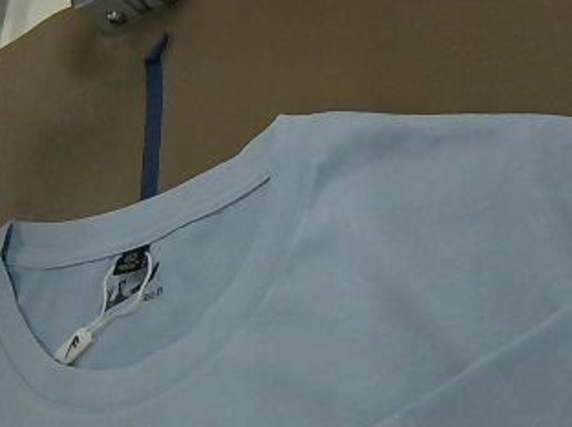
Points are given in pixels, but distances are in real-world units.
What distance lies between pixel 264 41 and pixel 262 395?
0.575 feet

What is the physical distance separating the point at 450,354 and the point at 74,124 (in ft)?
0.853

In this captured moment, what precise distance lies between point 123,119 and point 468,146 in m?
0.196

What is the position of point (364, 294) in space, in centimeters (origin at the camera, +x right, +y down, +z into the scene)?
(3.0, 3.1, 32.5)

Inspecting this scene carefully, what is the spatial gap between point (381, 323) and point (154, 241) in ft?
0.426

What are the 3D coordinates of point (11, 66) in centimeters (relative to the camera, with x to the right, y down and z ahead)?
(-15.7, -8.5, 52.0)

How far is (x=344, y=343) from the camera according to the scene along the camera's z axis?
1.052 feet

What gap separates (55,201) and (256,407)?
0.586ft

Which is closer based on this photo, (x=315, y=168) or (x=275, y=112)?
(x=315, y=168)

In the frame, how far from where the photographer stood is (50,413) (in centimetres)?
38.9

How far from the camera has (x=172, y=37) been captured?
451mm

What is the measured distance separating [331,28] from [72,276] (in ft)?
0.559

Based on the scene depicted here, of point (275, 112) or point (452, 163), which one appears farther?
point (275, 112)

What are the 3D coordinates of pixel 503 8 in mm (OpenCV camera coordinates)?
(90, -86, 347)

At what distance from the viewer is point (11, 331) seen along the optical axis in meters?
0.426

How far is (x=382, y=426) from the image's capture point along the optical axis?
296mm

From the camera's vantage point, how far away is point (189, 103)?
1.398 feet

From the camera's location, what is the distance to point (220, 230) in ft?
1.248

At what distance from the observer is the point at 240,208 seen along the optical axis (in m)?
0.379

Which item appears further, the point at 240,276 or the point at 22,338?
the point at 22,338

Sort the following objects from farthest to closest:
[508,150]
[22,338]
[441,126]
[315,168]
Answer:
[22,338] → [315,168] → [441,126] → [508,150]

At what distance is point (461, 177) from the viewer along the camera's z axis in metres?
0.323

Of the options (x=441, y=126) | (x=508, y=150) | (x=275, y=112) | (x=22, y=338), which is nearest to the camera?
(x=508, y=150)
